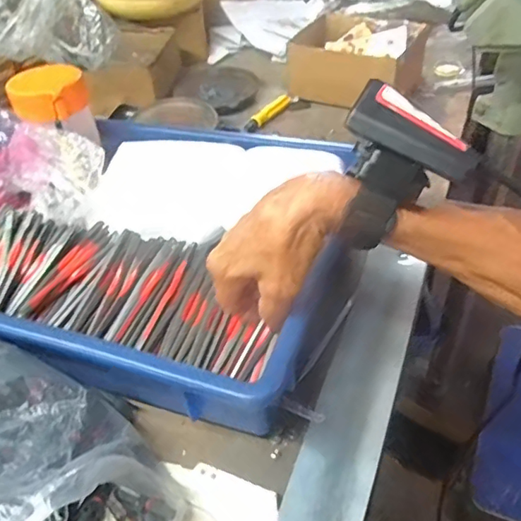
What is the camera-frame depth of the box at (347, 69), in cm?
67.1
